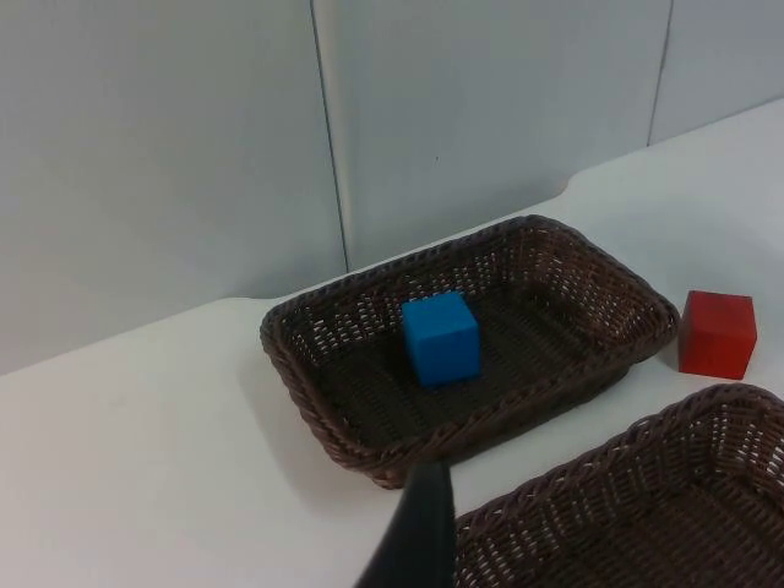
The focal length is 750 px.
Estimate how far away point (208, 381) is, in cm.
64.5
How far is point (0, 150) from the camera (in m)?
0.56
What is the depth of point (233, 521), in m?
0.54
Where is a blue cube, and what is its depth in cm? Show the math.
Location: (440, 337)
Opposite edges: (432, 295), (454, 382)
Apparent span = sqrt((454 - 432)^2 + (382 - 295)^2) = 90 px
Actual span ≈ 7.1 cm
Distance = focal length * actual span / apparent span = 750 * 7.1 / 90 = 59.2 cm
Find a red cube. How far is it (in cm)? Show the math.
Location: (718, 335)
Opposite edges: (713, 375), (723, 294)
Apparent span = sqrt((723 - 713)^2 + (375 - 294)^2) = 82 px
Actual span ≈ 6.7 cm
Distance = focal length * actual span / apparent span = 750 * 6.7 / 82 = 61.3 cm
